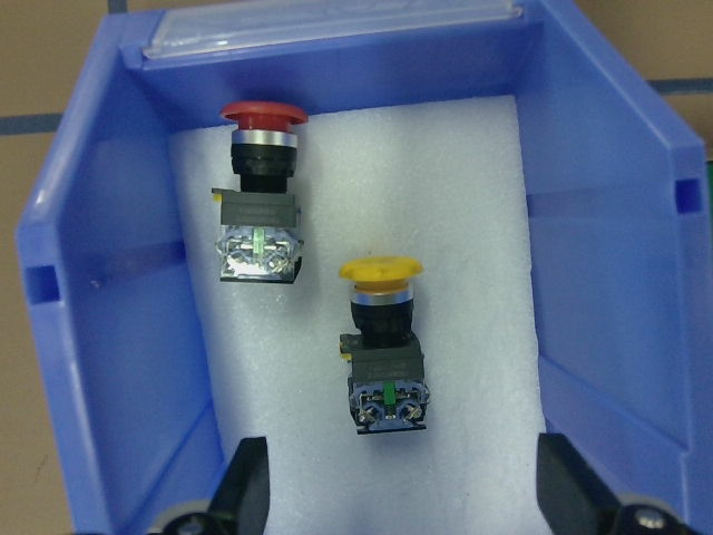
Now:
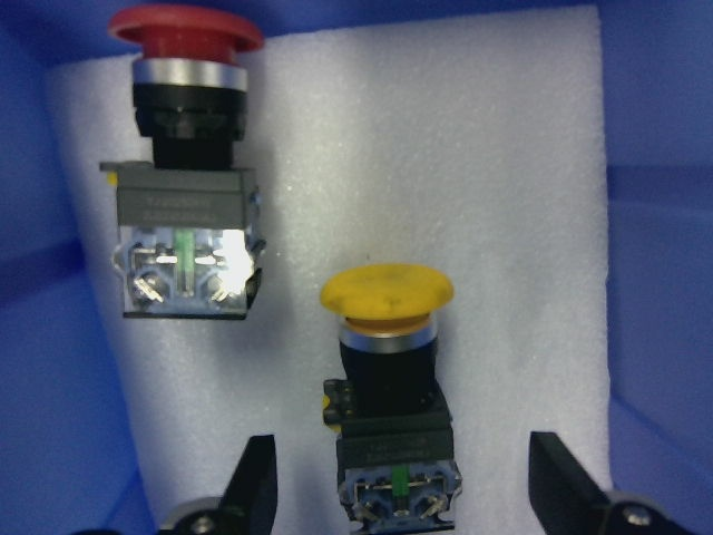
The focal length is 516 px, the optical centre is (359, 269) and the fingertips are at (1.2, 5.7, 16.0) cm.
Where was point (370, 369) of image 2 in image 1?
[369, 317]
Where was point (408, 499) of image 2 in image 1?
[394, 407]
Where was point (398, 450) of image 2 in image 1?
[387, 371]
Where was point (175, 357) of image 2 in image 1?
[241, 319]
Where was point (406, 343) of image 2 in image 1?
[392, 299]
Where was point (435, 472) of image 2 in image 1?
[412, 387]
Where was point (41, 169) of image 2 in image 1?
[163, 194]
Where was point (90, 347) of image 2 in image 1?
[188, 309]
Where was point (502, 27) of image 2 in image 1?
[454, 109]
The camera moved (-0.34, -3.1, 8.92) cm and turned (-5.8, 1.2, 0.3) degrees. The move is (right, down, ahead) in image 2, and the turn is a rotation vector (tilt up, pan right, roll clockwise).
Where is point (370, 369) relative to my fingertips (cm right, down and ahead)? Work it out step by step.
Match in image 1: (369, 317)
Lens distortion: small
Without the rotation = (369, 317) rotated by (5.8, -1.2, -0.3) degrees = (358, 265)
Parallax in y = 265 - 369 = -104 px
Pixels from centre = 265 - 269 = -4 px
Depth = (focal length * move down - pixels from centre * move ahead) / parallax = (516 * (-3.1) - (-4) * 8.92) / (-104) = (-1599.6 - (-35.68)) / (-104) = -1563.92 / (-104) = 15.0 cm
Right of the camera = (x - centre x) * depth / focal length = (370 - 359) * 15.0 / 516 = 0.3 cm
Down from the camera = (y - centre y) * depth / focal length = (369 - 269) * 15.0 / 516 = 2.9 cm
From the fingertips = (right, down, depth) - fingertips = (0.3, 2.9, 15.0) - (1.2, 5.7, 16.0) = (-0.9, -2.8, -1.0) cm
Between the fingers? no
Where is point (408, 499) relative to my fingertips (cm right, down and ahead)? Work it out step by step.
Match in image 1: (394, 407)
Lens distortion: small
Without the rotation = (394, 407) rotated by (5.8, -1.2, -0.3) degrees = (383, 352)
Parallax in y = 352 - 499 = -147 px
Pixels from centre = 352 - 269 = 83 px
Depth = (focal length * move down - pixels from centre * move ahead) / parallax = (516 * (-3.1) - 83 * 8.92) / (-147) = (-1599.6 - 740.36) / (-147) = -2339.96 / (-147) = 15.9 cm
Right of the camera = (x - centre x) * depth / focal length = (408 - 359) * 15.9 / 516 = 1.5 cm
Down from the camera = (y - centre y) * depth / focal length = (499 - 269) * 15.9 / 516 = 7.1 cm
From the fingertips = (right, down, depth) - fingertips = (1.5, 7.1, 15.9) - (1.2, 5.7, 16.0) = (0.3, 1.4, -0.1) cm
Between the fingers? maybe
